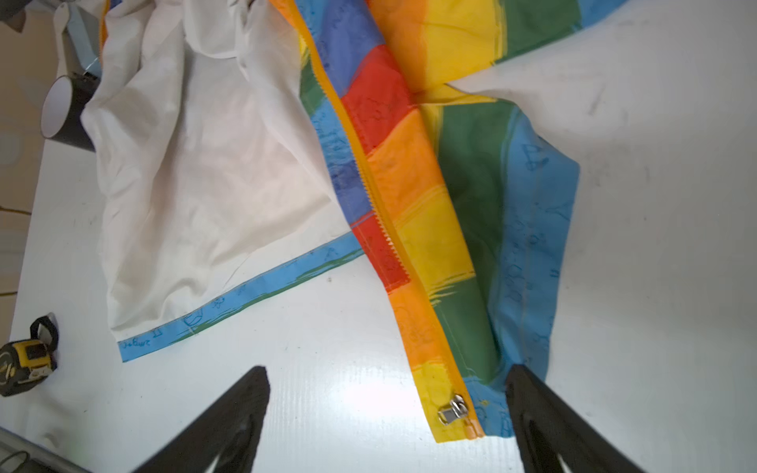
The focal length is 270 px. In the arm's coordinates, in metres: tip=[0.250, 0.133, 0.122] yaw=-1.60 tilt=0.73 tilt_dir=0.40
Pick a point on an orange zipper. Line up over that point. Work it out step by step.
Orange zipper: pixel (369, 180)
Spot straight below the gripper: (435, 330)
Gap right in the picture: about -0.044 m
Gap up in the picture: about 0.106 m
Picture right, in the arm's axes = (cos(yaw), sin(yaw)) = (cos(-1.60), sin(-1.60)) = (-0.029, -1.000)
Picture up, in the arm's axes = (-sin(yaw), cos(yaw)) = (1.000, -0.029)
Move = gap right * picture right + gap up * picture up = -0.044 * (-0.029, -1.000) + 0.106 * (1.000, -0.029) = (0.107, 0.041) m
Target = tip + move = (0.250, 0.133) + (0.107, 0.041) = (0.357, 0.174) m
Distance to move = sqrt(0.107^2 + 0.041^2) = 0.115 m
Lined up to begin with (within 0.02 m)? 0.115 >= 0.02, so no
